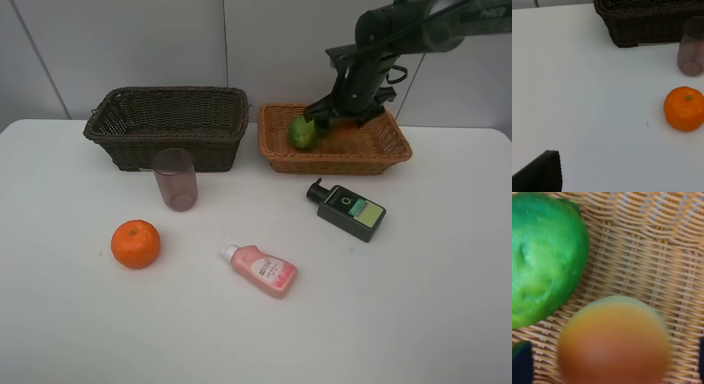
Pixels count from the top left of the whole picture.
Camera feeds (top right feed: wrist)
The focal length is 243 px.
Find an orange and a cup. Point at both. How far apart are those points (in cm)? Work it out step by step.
Orange: at (686, 108), depth ≈ 39.2 cm
Cup: at (698, 45), depth ≈ 42.9 cm
Gap across the image ≈ 11.2 cm
Depth gap = 42.9 - 39.2 = 3.7 cm
Total distance = √(gap across the image² + depth gap²) = √(11.2² + 3.7²) = 11.8 cm
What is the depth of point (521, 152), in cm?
40.7
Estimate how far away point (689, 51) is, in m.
0.448
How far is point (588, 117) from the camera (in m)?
0.444
